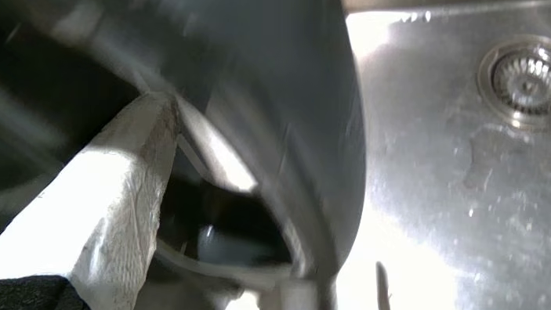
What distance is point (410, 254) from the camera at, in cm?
Approx. 46.2 cm
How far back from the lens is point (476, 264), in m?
Approx. 0.450 m
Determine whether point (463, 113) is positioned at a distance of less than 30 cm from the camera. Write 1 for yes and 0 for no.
0
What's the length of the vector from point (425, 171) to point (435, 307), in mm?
Approx. 127 mm
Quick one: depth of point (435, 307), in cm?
Approx. 44.1 cm
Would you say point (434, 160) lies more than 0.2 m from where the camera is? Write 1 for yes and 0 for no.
1
